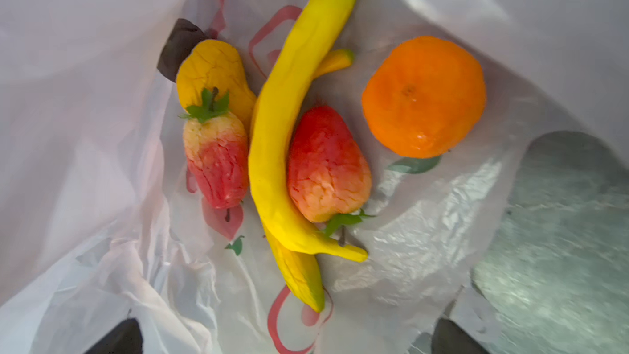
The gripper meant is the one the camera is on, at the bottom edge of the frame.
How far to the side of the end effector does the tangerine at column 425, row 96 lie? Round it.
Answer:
7 cm to the right
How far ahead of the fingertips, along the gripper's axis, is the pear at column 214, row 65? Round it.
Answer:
roughly 18 cm
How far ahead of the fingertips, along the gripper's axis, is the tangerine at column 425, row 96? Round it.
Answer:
roughly 8 cm
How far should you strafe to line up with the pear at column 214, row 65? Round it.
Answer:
6 cm to the left
